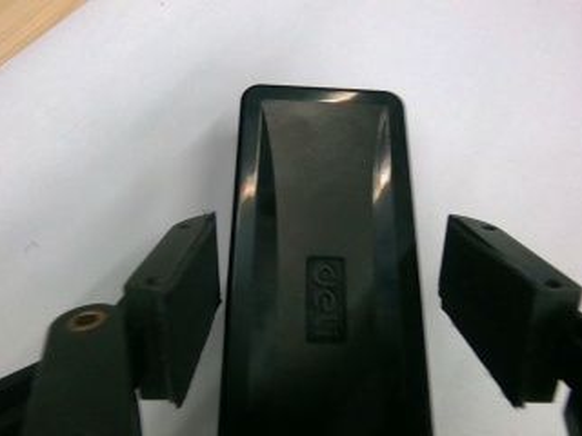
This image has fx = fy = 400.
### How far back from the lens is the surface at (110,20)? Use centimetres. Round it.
16 centimetres

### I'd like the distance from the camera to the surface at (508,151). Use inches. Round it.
6 inches

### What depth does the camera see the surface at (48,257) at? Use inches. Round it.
5 inches

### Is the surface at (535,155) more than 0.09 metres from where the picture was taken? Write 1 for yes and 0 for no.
1

